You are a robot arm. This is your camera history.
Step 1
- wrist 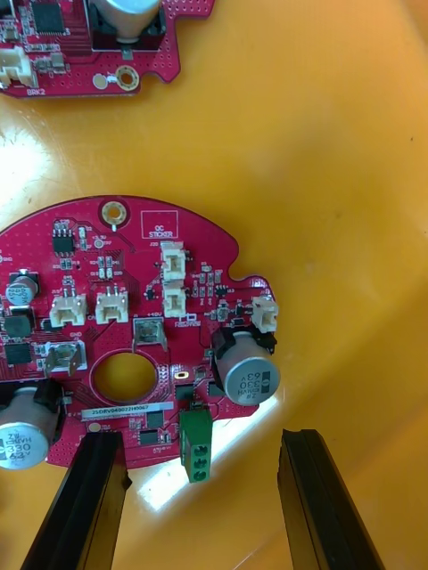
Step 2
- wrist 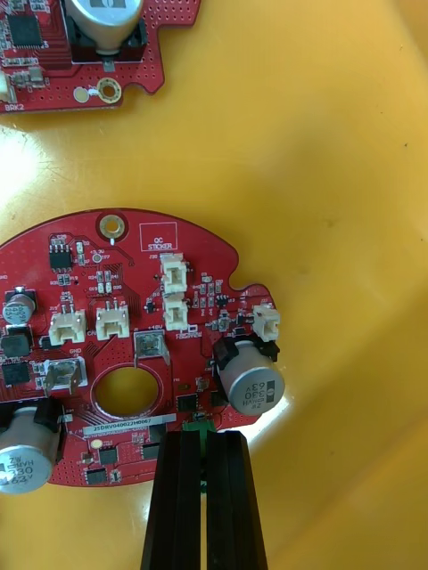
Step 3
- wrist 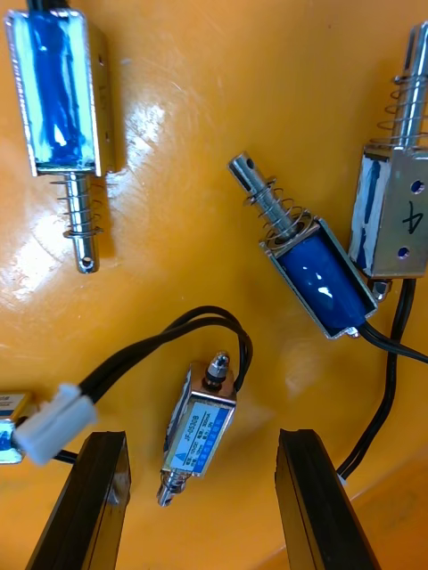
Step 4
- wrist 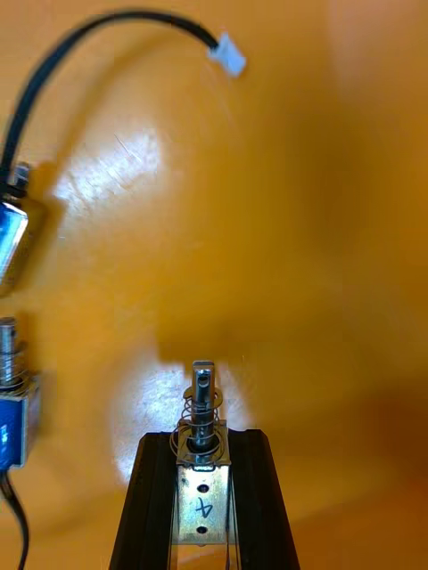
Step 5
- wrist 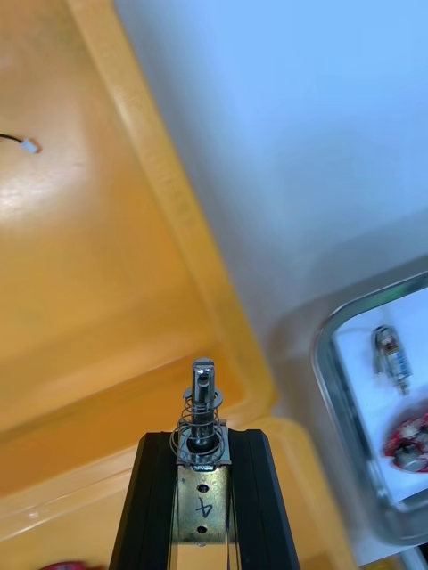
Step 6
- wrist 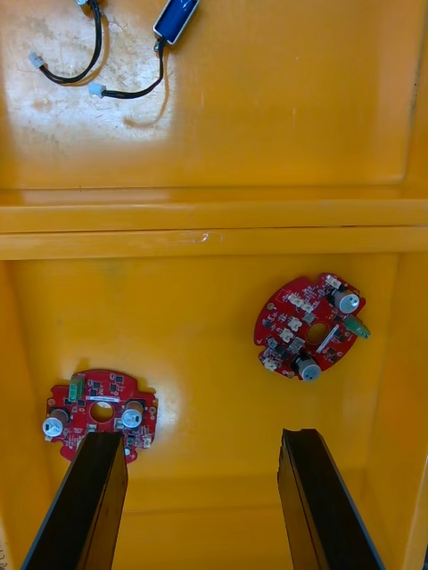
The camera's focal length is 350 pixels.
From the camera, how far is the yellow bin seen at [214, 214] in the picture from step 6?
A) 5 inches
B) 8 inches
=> B)
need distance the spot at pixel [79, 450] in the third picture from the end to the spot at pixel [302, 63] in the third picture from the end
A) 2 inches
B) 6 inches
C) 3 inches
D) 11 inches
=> B)
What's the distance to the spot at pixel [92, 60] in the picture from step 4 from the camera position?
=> 3 inches
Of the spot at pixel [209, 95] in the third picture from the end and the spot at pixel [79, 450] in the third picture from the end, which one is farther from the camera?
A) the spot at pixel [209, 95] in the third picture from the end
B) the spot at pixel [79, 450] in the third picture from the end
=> B)
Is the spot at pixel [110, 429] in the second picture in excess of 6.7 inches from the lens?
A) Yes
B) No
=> B)
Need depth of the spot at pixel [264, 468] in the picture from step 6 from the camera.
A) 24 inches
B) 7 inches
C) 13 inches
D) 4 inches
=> C)
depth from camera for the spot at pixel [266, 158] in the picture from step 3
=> 3 inches
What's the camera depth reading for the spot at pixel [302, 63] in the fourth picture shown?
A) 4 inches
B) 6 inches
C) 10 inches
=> A)
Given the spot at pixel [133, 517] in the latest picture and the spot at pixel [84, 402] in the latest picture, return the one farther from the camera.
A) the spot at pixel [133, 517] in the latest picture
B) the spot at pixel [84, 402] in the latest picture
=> A)
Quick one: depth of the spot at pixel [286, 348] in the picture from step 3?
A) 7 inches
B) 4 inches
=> B)
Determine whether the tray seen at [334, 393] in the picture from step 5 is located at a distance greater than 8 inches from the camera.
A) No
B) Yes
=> B)
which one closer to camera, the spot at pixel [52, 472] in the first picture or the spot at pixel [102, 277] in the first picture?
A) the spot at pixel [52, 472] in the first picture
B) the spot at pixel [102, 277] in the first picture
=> B)
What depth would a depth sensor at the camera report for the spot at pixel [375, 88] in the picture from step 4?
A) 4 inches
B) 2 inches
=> A)
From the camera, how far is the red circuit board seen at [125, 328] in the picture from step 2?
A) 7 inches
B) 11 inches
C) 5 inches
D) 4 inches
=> D)
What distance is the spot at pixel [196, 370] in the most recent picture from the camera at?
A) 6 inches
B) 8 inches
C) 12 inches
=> C)
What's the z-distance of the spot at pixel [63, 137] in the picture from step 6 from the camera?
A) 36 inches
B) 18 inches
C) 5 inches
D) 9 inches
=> D)
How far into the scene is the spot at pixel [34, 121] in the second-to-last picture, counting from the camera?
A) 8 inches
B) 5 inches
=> A)
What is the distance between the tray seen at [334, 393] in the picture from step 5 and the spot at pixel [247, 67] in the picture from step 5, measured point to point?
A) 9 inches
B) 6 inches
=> A)
